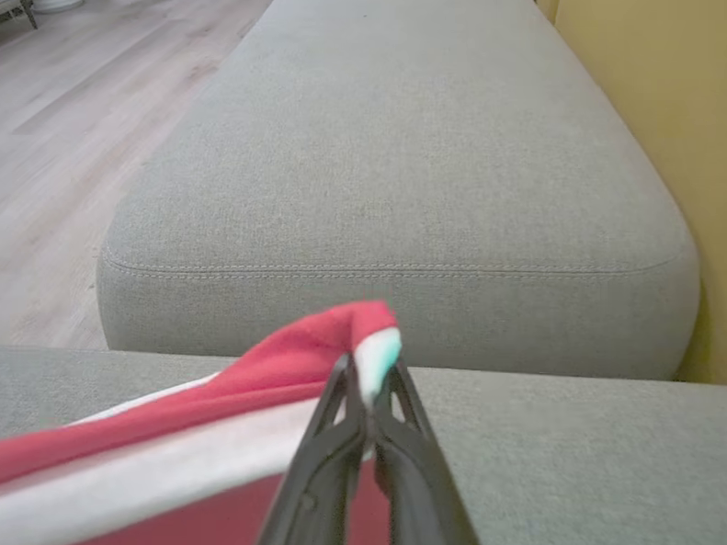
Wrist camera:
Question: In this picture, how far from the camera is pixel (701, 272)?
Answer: about 403 millimeters

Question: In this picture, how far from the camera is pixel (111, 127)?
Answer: about 1426 millimeters

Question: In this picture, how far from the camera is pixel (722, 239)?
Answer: about 388 millimeters

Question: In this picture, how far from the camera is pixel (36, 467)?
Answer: about 116 millimeters

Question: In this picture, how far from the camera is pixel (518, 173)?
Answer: about 419 millimeters

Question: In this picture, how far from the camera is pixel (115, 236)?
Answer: about 422 millimeters

